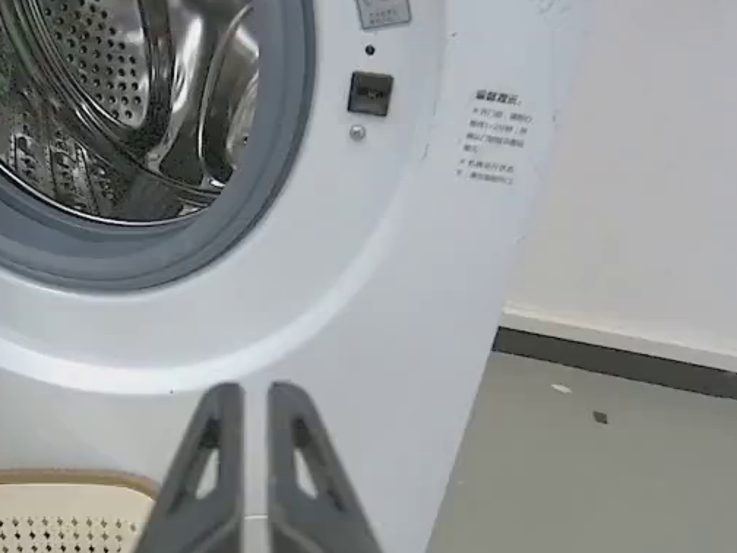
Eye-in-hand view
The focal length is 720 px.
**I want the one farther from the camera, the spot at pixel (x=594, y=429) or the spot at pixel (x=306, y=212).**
spot at pixel (x=594, y=429)

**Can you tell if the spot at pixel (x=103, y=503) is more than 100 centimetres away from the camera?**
No

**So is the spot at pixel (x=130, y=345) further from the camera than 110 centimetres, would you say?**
No

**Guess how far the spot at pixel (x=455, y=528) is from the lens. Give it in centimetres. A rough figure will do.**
79

